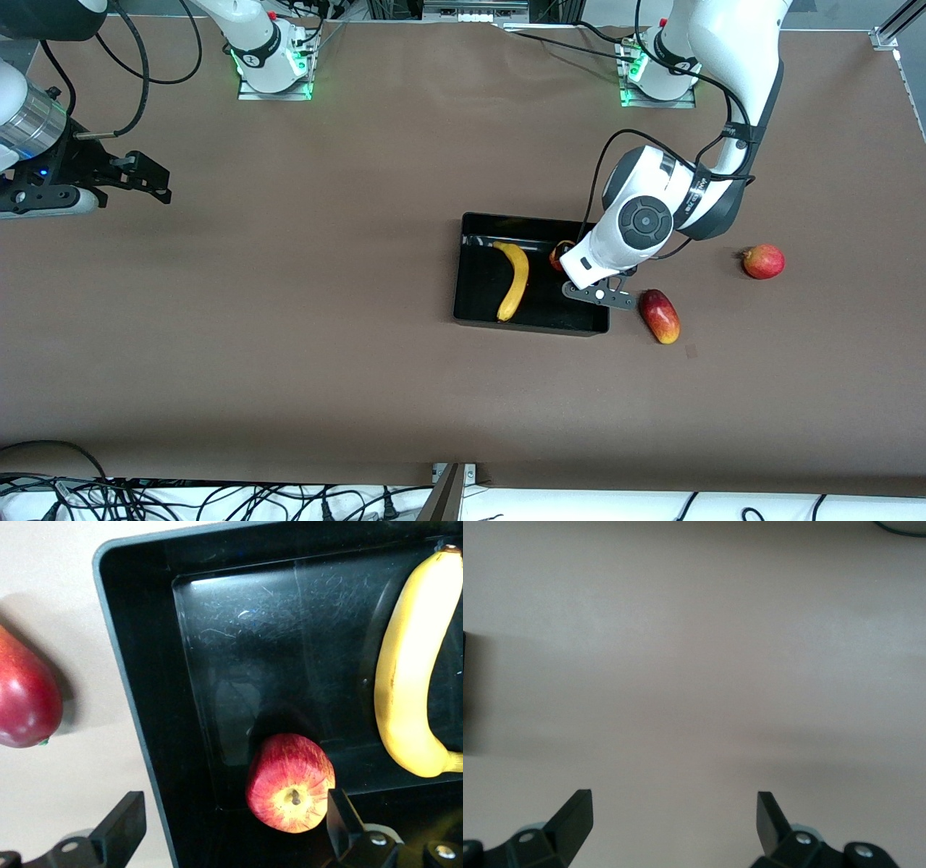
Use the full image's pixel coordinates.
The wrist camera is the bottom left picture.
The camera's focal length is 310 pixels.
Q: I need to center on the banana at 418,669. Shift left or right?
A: Right
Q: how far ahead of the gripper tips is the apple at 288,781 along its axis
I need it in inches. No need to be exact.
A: Around 2 inches
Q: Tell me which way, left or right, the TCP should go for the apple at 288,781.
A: Right
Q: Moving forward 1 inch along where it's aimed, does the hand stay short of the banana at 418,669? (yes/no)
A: Yes
